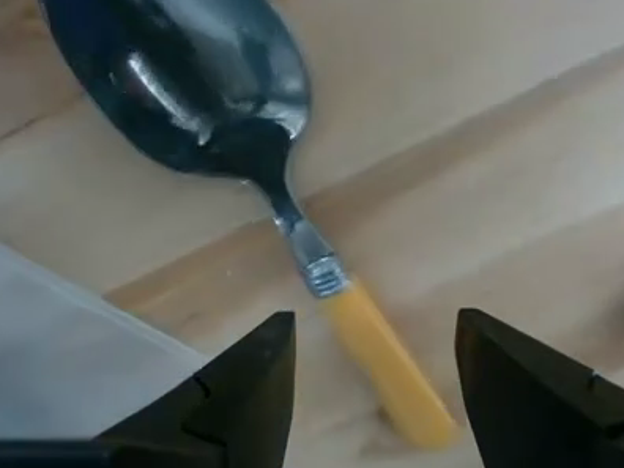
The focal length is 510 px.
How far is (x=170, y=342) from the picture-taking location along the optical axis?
15.3cm

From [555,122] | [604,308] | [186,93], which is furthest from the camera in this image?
[604,308]

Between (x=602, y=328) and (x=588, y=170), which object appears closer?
(x=588, y=170)

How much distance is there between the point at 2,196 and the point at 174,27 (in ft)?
0.200

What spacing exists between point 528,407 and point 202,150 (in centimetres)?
8.2

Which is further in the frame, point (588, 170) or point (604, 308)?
point (604, 308)

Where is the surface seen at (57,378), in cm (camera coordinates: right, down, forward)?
(-7.8, 4.4, 15.8)

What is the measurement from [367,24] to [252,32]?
25 millimetres

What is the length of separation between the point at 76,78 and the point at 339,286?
81mm

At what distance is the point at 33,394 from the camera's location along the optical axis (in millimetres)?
161

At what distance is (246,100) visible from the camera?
4.29 inches

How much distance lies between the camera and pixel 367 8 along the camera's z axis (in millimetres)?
108

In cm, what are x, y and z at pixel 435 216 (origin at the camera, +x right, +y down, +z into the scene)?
(3.4, -0.5, 14.0)

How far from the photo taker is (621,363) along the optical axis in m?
0.186

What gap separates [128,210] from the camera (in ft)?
0.423

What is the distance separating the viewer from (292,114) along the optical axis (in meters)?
0.113

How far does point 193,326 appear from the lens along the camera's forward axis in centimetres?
15.3
